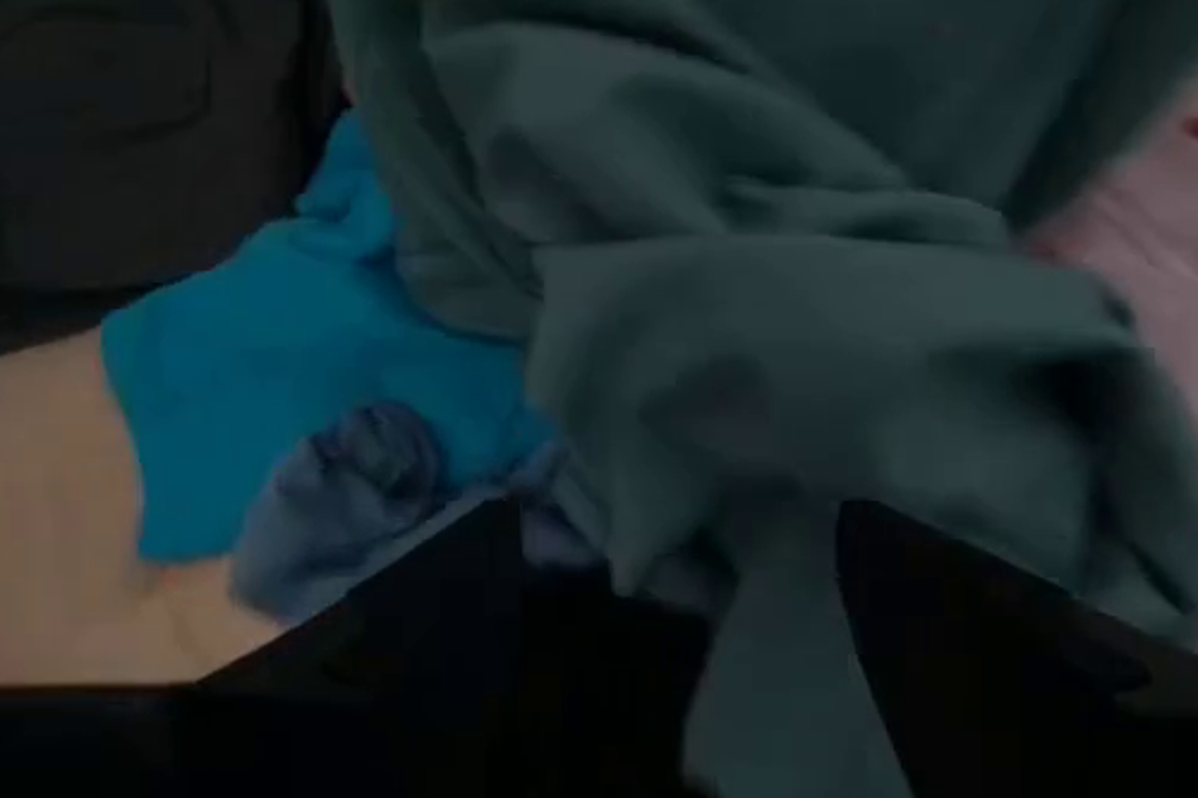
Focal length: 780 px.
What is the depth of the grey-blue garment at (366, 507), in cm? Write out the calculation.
True size ≈ 11.9 cm
Endpoints: (242, 531), (555, 472)
Size in pixels = √((555 - 242)² + (531 - 472)²) = 319 px
Distance from the camera = focal length · true size / size in pixels = 780 · 11.9 / 319 = 29.1 cm
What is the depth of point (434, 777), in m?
0.071
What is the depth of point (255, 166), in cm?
34.7
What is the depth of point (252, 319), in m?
0.307
